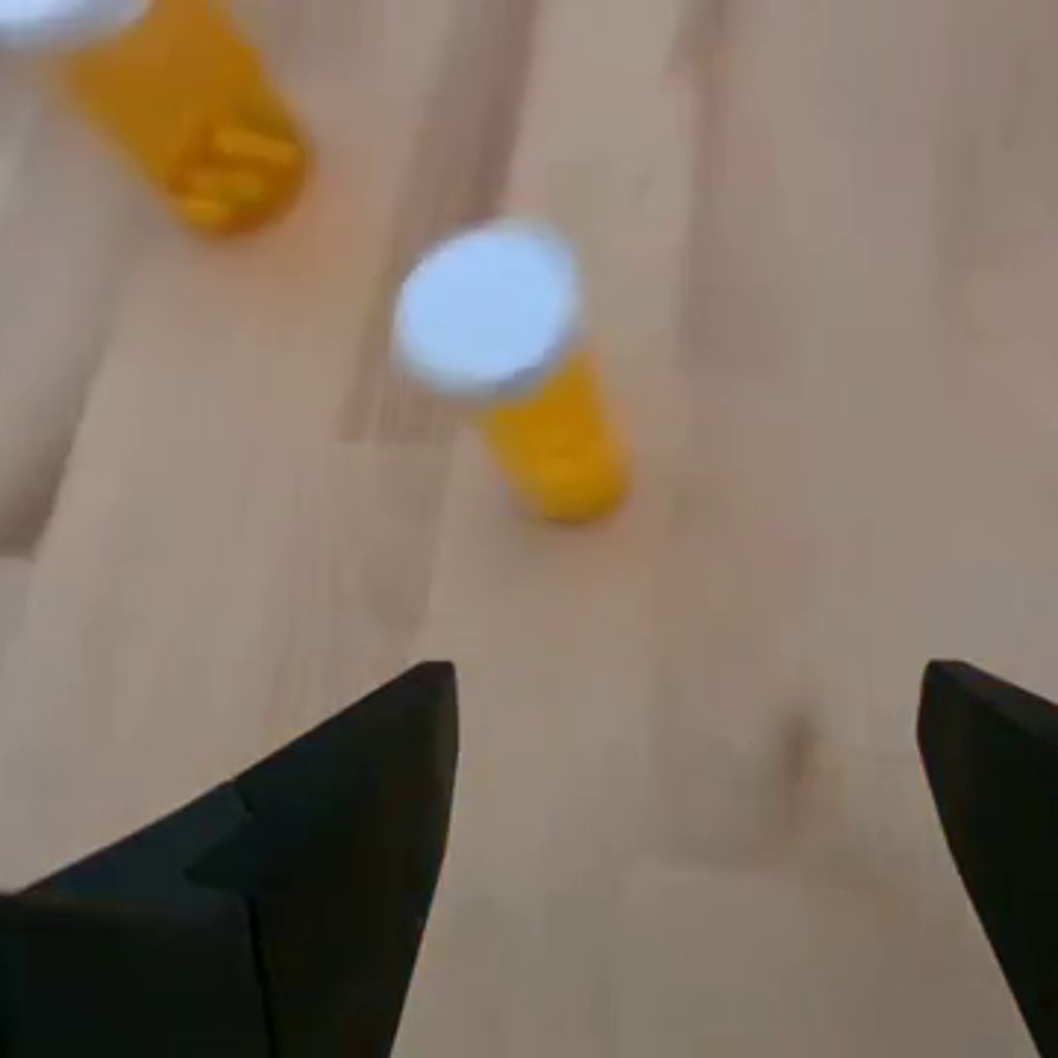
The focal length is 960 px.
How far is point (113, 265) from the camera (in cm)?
23.4
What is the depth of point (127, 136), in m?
0.198
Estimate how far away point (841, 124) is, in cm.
20.4
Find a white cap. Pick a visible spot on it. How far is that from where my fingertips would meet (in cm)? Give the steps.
Where the fingertips would meet: at (686, 697), depth ≈ 10.9 cm
White cap: at (489, 307), depth ≈ 13.3 cm
Forward = object depth - fingertip depth = 13.3 - 10.9 = 2.4 cm
Right of the fingertips ≈ -2.5 cm
Down from the fingertips ≈ -5.0 cm
Straight-line distance = sqrt(forward^2 + right^2 + down^2) = sqrt(2.4^2 + (-2.5)^2 + (-5.0)^2) = 6.1 cm
